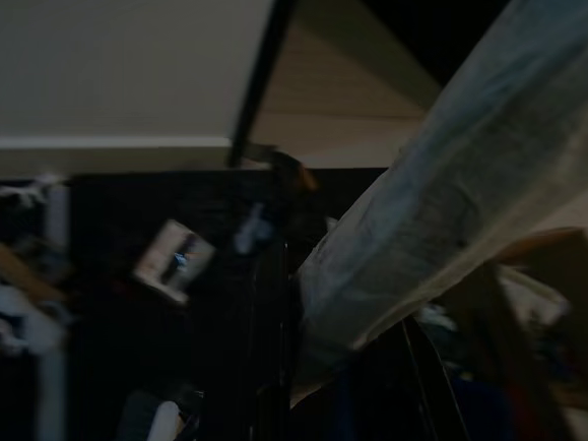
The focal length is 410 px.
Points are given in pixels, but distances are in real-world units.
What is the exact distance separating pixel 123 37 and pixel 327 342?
50.5 cm

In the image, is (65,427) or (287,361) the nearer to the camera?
(287,361)

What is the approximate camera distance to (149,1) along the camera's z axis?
43.7 centimetres

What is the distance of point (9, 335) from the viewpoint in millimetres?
510

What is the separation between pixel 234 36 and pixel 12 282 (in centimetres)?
43.1

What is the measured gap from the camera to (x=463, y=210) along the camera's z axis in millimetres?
59

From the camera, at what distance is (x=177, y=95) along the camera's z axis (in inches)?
22.07

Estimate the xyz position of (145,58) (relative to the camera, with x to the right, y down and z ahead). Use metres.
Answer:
(-0.185, -0.202, 0.498)

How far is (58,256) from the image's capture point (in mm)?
563

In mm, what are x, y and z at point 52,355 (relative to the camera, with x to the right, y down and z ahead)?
(-320, 178, 526)

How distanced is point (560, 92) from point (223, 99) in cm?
57.8

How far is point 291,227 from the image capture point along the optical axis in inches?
22.61

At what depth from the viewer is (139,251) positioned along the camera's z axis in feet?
1.92

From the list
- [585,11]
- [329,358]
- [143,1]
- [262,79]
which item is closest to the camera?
[585,11]

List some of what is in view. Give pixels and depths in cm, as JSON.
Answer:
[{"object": "pale wrapped pole", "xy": [451, 188], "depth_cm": 5.9}]

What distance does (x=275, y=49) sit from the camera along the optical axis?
0.52 metres

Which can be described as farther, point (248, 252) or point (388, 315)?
point (248, 252)

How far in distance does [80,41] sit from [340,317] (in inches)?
20.34
